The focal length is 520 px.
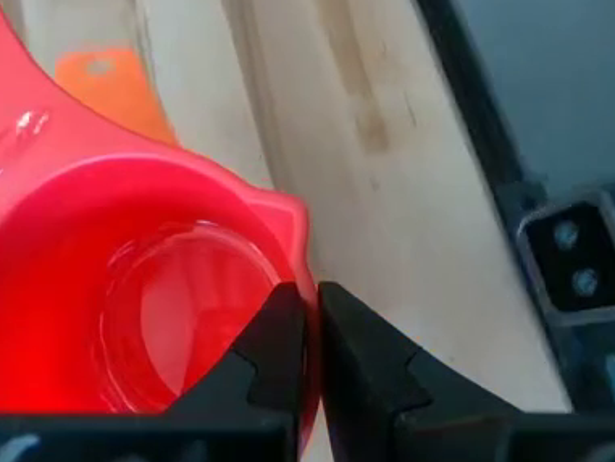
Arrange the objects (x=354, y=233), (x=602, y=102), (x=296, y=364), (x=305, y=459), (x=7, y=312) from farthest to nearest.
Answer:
(x=602, y=102)
(x=354, y=233)
(x=305, y=459)
(x=7, y=312)
(x=296, y=364)

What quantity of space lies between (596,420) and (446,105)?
22.9 cm

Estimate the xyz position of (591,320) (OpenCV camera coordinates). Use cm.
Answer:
(10.4, 3.3, 20.1)

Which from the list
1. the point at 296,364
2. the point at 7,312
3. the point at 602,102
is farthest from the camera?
the point at 602,102

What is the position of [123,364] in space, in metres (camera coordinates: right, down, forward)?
(-0.047, 0.034, 0.129)

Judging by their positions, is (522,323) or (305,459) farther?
(522,323)

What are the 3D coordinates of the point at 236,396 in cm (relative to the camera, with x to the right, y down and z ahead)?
(-0.8, 1.9, 6.1)

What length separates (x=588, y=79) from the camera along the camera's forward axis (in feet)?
0.91

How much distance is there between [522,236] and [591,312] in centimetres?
3.9

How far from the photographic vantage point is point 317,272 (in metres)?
0.21

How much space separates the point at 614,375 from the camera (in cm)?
22.1

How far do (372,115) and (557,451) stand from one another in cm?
21.4

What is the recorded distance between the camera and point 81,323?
128 millimetres

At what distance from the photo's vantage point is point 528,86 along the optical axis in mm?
265

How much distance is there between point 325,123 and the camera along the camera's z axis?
23.4 cm

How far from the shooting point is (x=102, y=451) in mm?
35

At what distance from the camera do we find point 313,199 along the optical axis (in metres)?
0.22

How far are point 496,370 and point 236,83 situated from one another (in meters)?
0.16

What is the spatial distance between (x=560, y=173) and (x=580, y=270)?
0.227ft

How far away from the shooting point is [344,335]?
0.08 meters

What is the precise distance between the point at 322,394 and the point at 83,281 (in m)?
0.07

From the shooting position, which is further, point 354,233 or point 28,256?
point 354,233

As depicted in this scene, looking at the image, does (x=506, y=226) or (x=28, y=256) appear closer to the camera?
(x=28, y=256)
